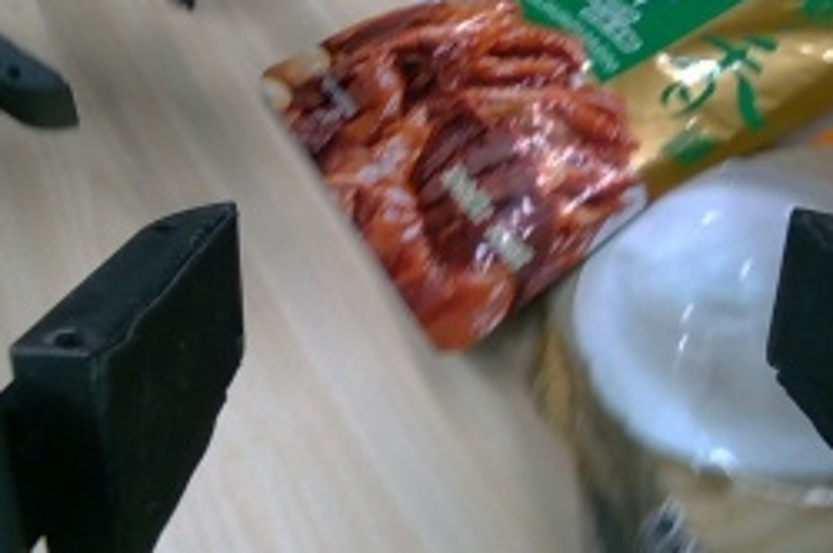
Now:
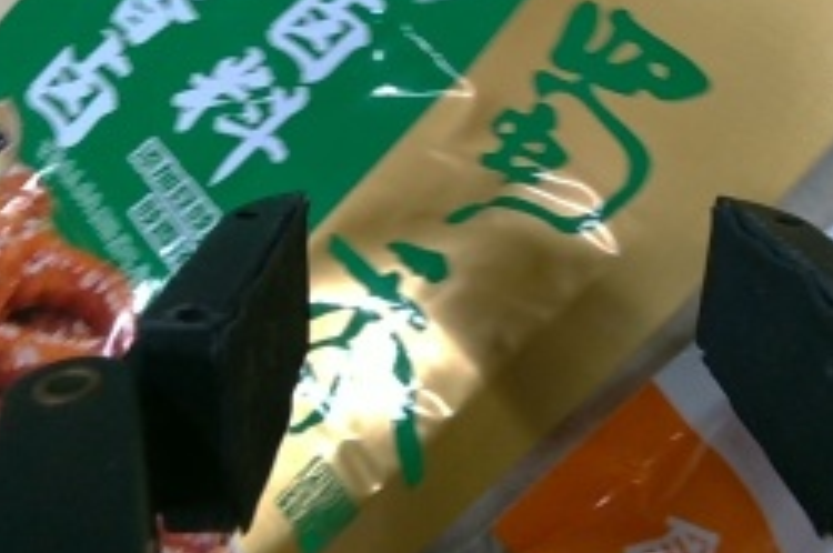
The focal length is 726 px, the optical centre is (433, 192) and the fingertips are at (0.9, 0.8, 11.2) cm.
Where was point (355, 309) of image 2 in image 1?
[718, 61]
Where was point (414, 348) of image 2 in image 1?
[754, 78]
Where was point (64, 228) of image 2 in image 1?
[533, 18]
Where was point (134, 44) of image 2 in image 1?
out of view
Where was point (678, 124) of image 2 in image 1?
out of view
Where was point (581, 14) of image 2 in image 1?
out of view
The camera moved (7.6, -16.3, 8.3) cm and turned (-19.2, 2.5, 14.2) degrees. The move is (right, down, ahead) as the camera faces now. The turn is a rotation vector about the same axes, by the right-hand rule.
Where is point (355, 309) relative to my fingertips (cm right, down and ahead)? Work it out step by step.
Same point in image 1: (718, 61)
Lens distortion: small
Without the rotation = (718, 61) rotated by (19.2, -2.5, -14.2) degrees = (642, -286)
Parallax in y = -286 − 309 = -595 px
Pixels from centre = -286 − 192 = -478 px
Depth = (focal length × move down − pixels from centre × move ahead) ÷ parallax = (726 × (-16.3) − (-478) × 8.3) ÷ (-595) = (-11833.8 − (-3967.4)) ÷ (-595) = -7866.4 ÷ (-595) = 13.2 cm
Right of the camera = (x − centre x) × depth ÷ focal length = (355 − 433) × 13.2 ÷ 726 = -1.4 cm
Down from the camera = (y − centre y) × depth ÷ focal length = (309 − 192) × 13.2 ÷ 726 = 2.1 cm
Offset = (right, down, depth) − fingertips = (-1.4, 2.1, 13.2) − (0.9, 0.8, 11.2) = (-2.3, 1.3, 2.0) cm
Is that point where the fingertips would close? no
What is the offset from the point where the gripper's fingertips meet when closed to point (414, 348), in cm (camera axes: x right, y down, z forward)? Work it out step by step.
Same point in image 1: (754, 78)
Lens distortion: small
Without the rotation = (754, 78) rotated by (19.2, -2.5, -14.2) degrees = (684, -274)
Parallax in y = -274 − 348 = -622 px
Pixels from centre = -274 − 192 = -466 px
Depth = (focal length × move down − pixels from centre × move ahead) ÷ parallax = (726 × (-16.3) − (-466) × 8.3) ÷ (-622) = (-11833.8 − (-3867.8)) ÷ (-622) = -7966 ÷ (-622) = 12.8 cm
Right of the camera = (x − centre x) × depth ÷ focal length = (414 − 433) × 12.8 ÷ 726 = -0.3 cm
Down from the camera = (y − centre y) × depth ÷ focal length = (348 − 192) × 12.8 ÷ 726 = 2.8 cm
Offset = (right, down, depth) − fingertips = (-0.3, 2.8, 12.8) − (0.9, 0.8, 11.2) = (-1.2, 2.0, 1.6) cm
Is that point where the fingertips would close? no
